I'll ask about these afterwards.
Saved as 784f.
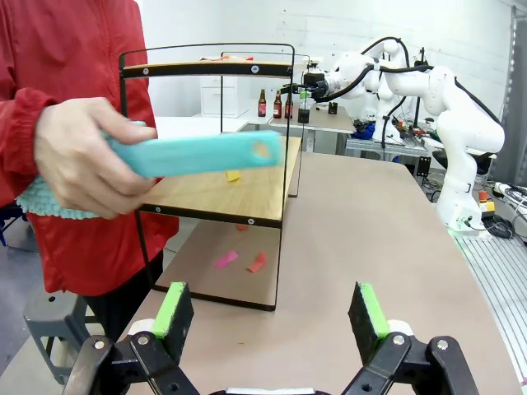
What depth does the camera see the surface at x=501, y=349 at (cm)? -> 33 cm
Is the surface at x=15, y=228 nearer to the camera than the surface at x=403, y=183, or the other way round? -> The surface at x=403, y=183
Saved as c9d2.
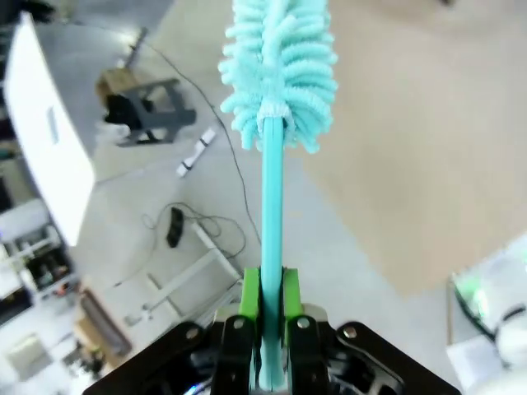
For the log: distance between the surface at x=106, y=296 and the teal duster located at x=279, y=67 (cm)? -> 399 cm
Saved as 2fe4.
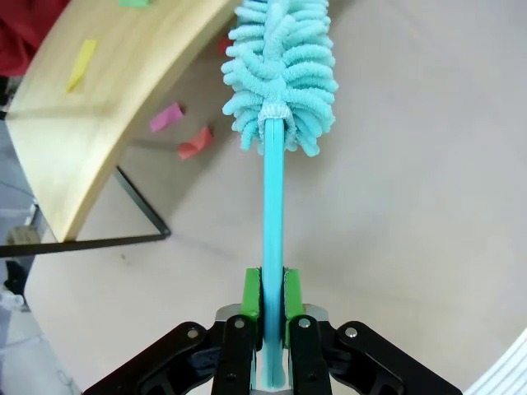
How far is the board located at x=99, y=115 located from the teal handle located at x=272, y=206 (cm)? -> 15 cm
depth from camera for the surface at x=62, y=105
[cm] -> 20 cm
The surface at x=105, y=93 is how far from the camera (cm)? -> 18 cm
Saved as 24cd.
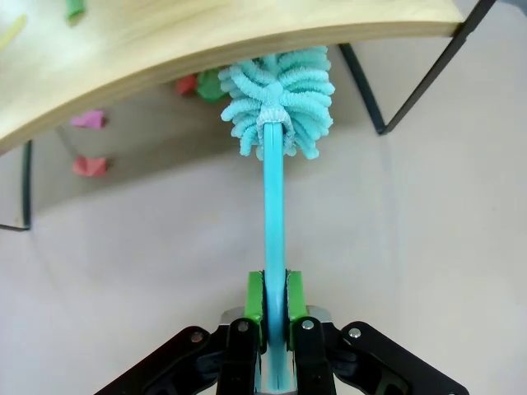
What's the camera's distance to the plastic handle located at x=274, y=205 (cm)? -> 13 cm
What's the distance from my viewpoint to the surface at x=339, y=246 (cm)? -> 25 cm
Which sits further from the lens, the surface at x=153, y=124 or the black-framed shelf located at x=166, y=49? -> The surface at x=153, y=124
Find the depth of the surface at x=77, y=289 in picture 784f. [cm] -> 55 cm
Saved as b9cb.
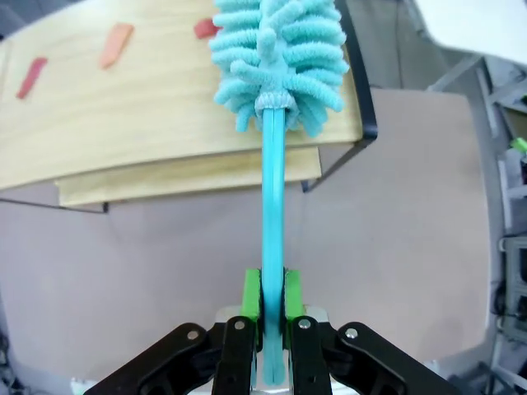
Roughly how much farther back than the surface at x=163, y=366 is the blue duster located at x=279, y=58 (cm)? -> 3 cm
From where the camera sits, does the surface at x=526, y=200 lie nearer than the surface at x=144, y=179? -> No
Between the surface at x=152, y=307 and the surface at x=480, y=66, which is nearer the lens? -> The surface at x=152, y=307
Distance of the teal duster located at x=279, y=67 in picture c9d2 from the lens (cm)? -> 13 cm
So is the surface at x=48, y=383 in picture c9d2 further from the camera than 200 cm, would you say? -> Yes
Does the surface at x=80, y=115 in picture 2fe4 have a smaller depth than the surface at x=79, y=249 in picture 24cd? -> Yes
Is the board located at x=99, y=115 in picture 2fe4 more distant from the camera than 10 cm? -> Yes
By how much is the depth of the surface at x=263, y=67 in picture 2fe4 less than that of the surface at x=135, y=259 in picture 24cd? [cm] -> 12 cm
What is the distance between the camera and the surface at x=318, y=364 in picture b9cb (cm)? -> 8 cm
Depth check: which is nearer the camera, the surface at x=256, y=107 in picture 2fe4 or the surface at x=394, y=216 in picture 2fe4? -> The surface at x=256, y=107 in picture 2fe4
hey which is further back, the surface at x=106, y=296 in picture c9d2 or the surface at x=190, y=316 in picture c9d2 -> The surface at x=106, y=296 in picture c9d2
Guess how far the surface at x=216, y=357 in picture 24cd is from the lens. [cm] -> 9 cm
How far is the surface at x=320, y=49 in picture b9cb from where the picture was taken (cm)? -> 11 cm
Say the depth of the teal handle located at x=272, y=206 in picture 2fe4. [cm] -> 13 cm
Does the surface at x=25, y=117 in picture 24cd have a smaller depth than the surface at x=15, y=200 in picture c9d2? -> Yes
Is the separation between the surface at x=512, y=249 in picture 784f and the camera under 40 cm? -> No
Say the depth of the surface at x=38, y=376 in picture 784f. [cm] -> 89 cm
